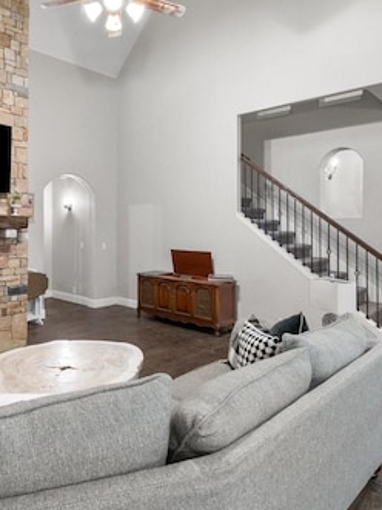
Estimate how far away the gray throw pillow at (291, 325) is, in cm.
266.8
